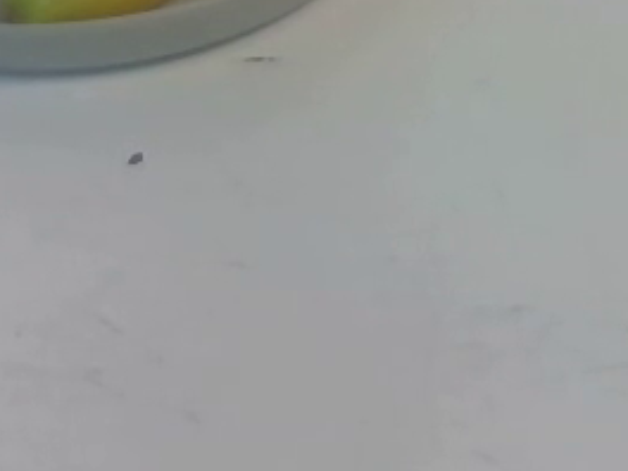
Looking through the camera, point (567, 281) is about 0.285 m away.
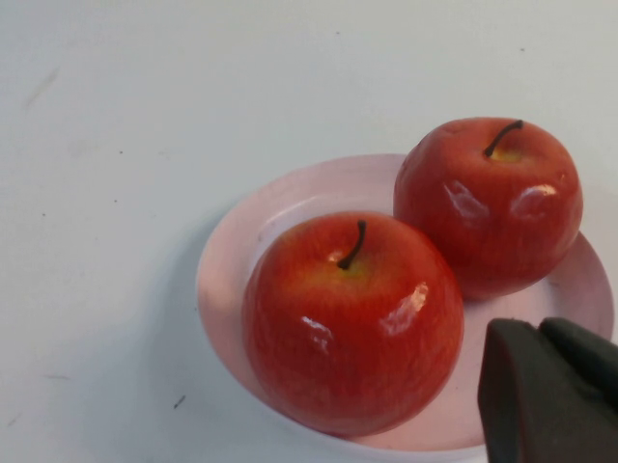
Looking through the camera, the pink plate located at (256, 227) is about 0.308 m away.
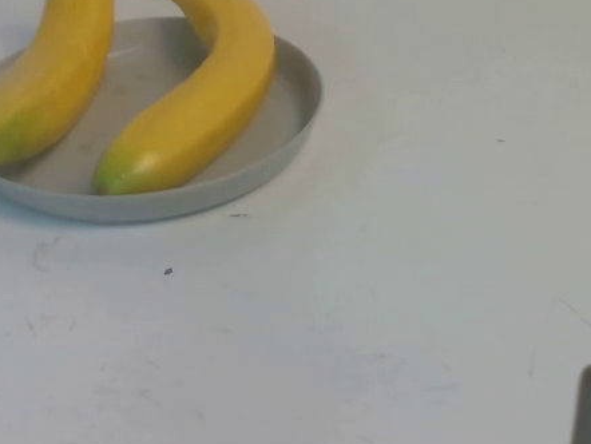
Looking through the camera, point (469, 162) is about 0.366 m away.
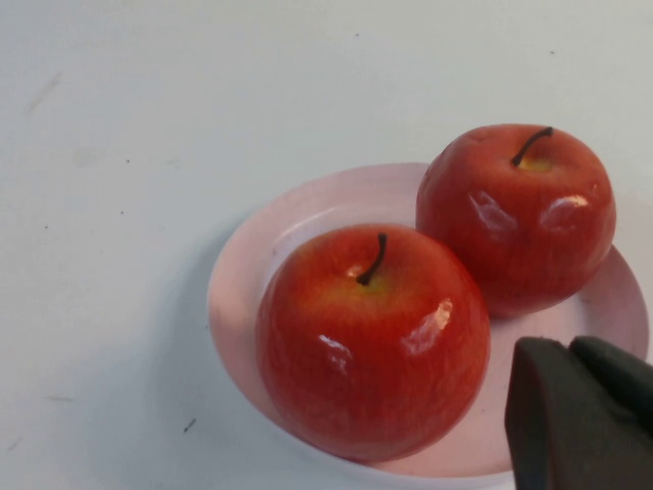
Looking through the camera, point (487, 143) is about 0.252 m away.
